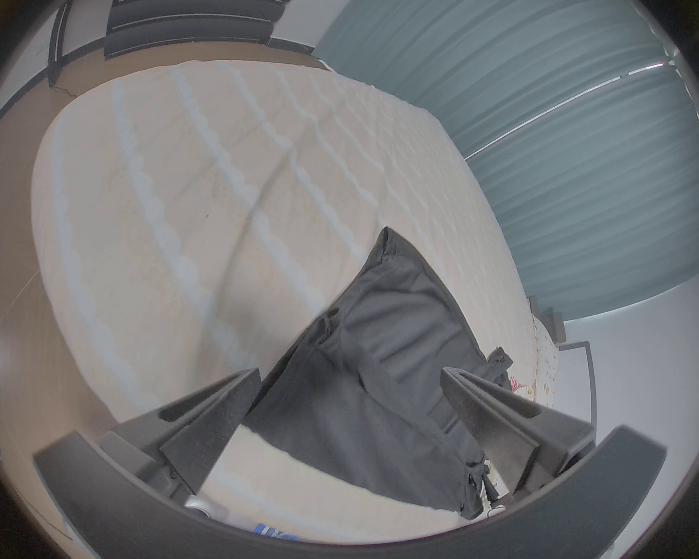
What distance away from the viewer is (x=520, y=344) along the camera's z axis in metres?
0.695

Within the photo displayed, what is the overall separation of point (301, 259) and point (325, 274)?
2.7 centimetres

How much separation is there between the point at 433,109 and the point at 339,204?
5.021 ft

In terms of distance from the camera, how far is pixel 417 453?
0.182 meters

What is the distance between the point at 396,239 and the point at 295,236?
0.452ft

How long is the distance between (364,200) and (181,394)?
0.904 ft

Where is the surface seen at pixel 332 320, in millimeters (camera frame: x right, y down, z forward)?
(-14, 36, 170)

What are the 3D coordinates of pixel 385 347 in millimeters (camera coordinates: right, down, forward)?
(38, 72, 202)

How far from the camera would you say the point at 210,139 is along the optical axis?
14.1 cm

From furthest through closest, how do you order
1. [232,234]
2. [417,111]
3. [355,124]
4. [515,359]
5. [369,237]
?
1. [417,111]
2. [515,359]
3. [355,124]
4. [369,237]
5. [232,234]

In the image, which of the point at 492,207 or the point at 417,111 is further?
the point at 492,207

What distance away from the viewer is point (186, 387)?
97 millimetres

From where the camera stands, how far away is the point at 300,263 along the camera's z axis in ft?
0.572

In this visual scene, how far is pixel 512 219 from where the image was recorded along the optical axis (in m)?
1.173

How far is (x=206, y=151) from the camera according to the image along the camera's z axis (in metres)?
0.138

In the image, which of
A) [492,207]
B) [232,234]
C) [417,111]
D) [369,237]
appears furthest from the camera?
[492,207]

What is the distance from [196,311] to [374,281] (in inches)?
6.47

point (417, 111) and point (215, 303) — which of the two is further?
point (417, 111)

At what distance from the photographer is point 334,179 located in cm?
23.1

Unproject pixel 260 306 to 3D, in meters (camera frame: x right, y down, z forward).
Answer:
(-0.069, 0.021, 0.144)

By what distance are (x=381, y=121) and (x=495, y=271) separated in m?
0.605

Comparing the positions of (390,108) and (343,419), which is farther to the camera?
(390,108)

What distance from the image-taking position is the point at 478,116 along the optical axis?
923 mm
